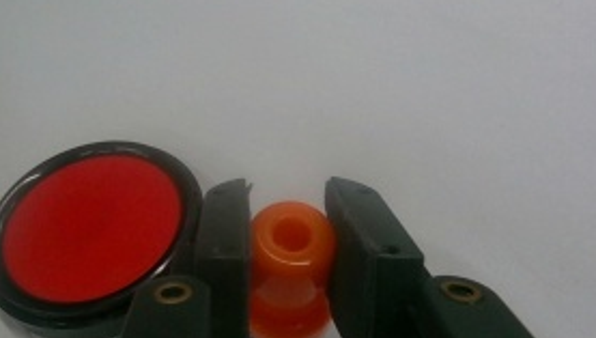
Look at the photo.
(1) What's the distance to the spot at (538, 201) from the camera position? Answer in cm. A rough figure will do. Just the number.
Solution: 16
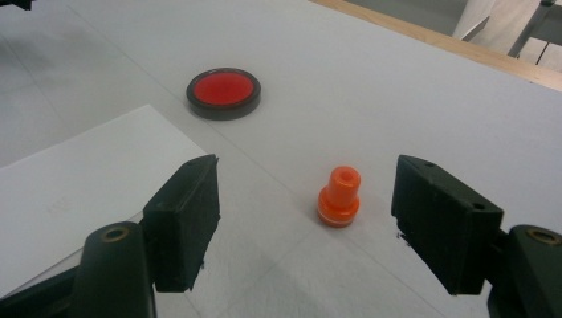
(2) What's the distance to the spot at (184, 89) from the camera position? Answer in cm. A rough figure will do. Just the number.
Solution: 29
